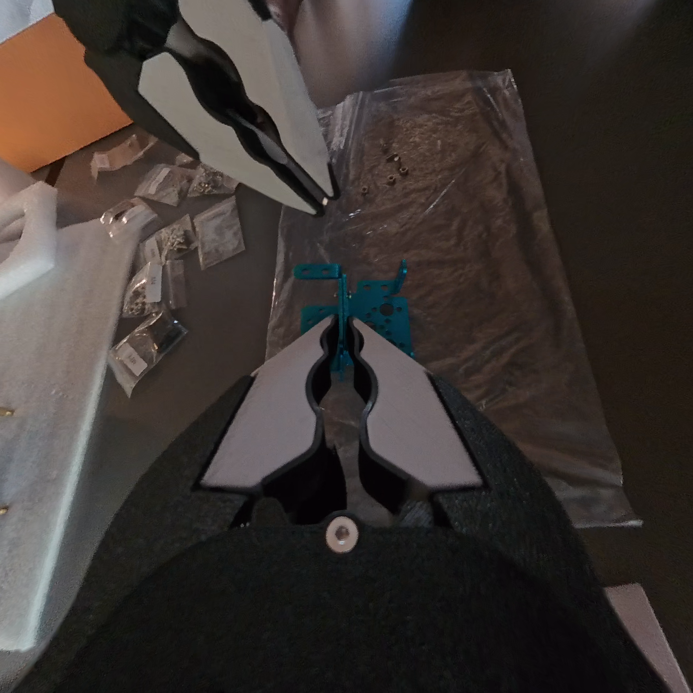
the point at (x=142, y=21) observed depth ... 5 inches
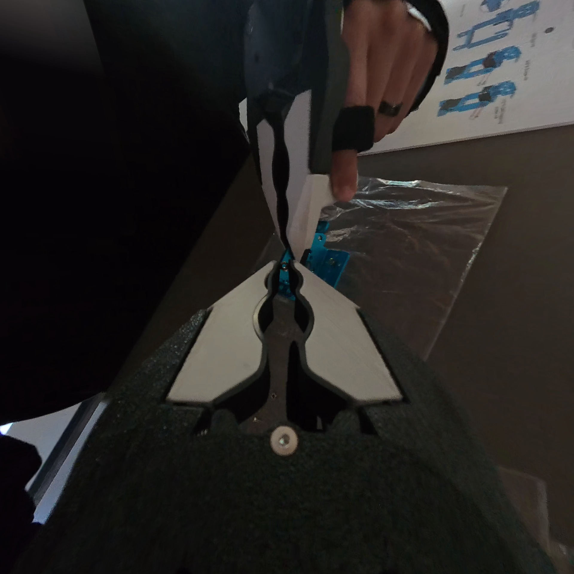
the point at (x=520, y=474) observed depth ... 5 inches
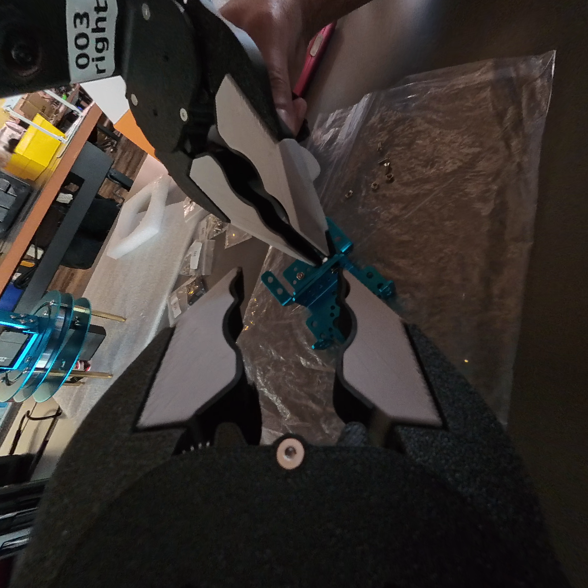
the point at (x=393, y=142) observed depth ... 8 inches
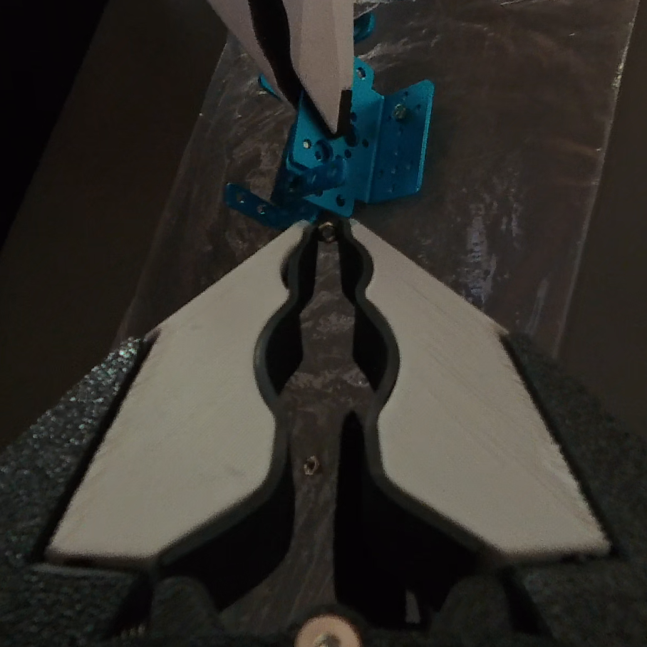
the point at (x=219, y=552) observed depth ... 3 inches
